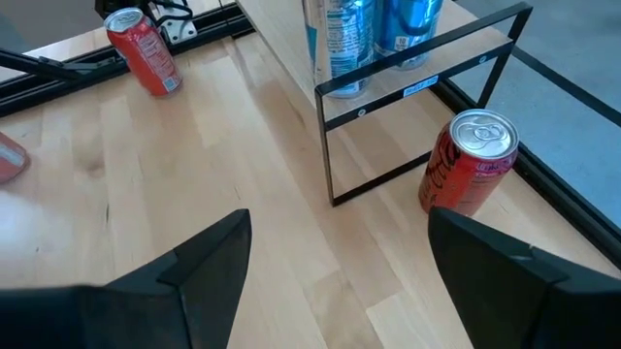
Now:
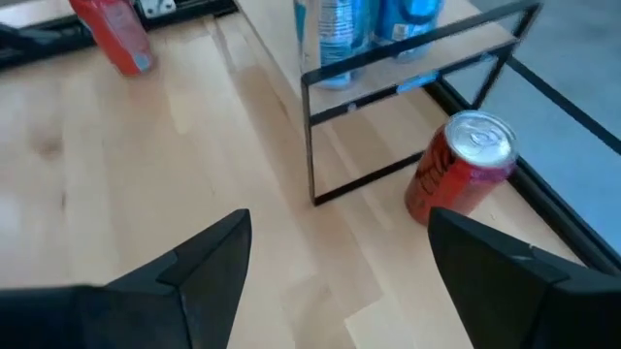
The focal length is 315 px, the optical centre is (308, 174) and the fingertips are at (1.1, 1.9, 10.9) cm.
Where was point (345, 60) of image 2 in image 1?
[353, 71]
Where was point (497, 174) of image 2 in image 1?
[501, 165]
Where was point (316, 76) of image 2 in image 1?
[329, 87]
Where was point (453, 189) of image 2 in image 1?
[461, 182]
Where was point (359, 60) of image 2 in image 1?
[366, 71]
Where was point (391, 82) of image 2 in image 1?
[397, 88]
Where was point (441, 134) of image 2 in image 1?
[446, 132]
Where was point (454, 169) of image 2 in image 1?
[460, 163]
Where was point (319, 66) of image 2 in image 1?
[330, 78]
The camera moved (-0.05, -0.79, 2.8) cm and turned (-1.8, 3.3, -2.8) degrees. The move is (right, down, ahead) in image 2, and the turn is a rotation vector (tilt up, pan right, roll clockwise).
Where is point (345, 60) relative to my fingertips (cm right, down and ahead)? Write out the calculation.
In image 1: (353, 71)
Lens distortion: small
Corrected for the turn = (353, 71) rotated by (1.8, -3.3, 2.8) degrees = (340, 63)
Disparity in x = 340 - 345 = -5 px, too small to triangulate
Depth by eye ≈ 20.9 cm
Right of the camera = (x - centre x) · depth / focal length = (345 - 308) · 20.9 / 315 = 2.5 cm
Down from the camera = (y - centre y) · depth / focal length = (60 - 174) · 20.9 / 315 = -7.6 cm
From the fingertips = (right, down, depth) - fingertips = (2.5, -7.6, 20.9) - (1.1, 1.9, 10.9) = (1.4, -9.5, 10.0) cm
Between the fingers? no
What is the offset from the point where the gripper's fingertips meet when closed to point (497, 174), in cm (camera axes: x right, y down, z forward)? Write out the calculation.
In image 1: (501, 165)
Lens distortion: small
Corrected for the turn = (501, 165) rotated by (1.8, -3.3, 2.8) degrees = (477, 164)
Disparity in x = 477 - 497 = -20 px
Pixels from centre = 477 - 308 = 169 px
Depth = (focal length · move right - pixels from centre · move ahead) / disparity = (315 · (-0.05) - 169 · 2.8) / (-20) = (-15.75 - 473.2) / (-20) = -488.95 / (-20) = 24.4 cm
Right of the camera ≈ 14.8 cm
Down from the camera ≈ -0.1 cm
From the fingertips = (right, down, depth) - fingertips = (14.8, -0.1, 24.4) - (1.1, 1.9, 10.9) = (13.7, -2.0, 13.5) cm
Between the fingers? no
